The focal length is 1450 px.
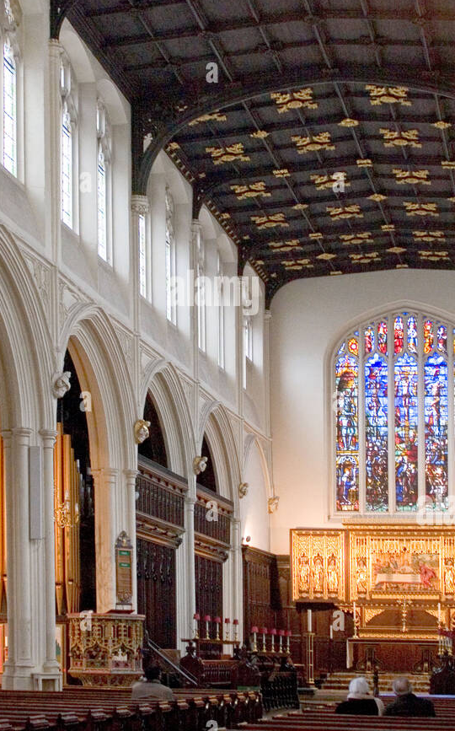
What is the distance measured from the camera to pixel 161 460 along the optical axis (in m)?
26.4

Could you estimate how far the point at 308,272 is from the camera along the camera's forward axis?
34136 millimetres

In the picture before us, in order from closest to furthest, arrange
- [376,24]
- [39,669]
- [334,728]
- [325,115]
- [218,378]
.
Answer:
[334,728], [39,669], [376,24], [325,115], [218,378]

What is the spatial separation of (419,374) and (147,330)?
11.4 metres

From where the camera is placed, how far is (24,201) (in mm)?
17965

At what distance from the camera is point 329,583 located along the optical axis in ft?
106

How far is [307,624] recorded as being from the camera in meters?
32.2

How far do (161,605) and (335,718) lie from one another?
13558mm

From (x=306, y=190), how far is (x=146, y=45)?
719cm

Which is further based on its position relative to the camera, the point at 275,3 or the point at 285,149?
the point at 285,149

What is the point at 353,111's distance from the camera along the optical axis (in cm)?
2404

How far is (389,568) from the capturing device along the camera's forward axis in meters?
31.9

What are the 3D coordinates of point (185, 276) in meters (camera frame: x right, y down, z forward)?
(-0.77, -1.65, 26.65)

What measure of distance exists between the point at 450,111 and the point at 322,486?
12361 mm

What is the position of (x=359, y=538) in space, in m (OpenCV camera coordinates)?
(2.94, 3.85, 32.38)

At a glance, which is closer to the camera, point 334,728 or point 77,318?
point 334,728

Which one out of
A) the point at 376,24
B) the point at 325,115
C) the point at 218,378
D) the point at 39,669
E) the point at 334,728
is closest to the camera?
the point at 334,728

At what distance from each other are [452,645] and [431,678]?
21.3 feet

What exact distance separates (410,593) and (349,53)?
14.1 metres

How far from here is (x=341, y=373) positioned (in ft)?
112

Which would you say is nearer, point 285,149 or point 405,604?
point 285,149

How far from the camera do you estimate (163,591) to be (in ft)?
80.2

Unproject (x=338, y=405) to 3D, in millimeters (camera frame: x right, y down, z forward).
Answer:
(2597, 946, 33996)
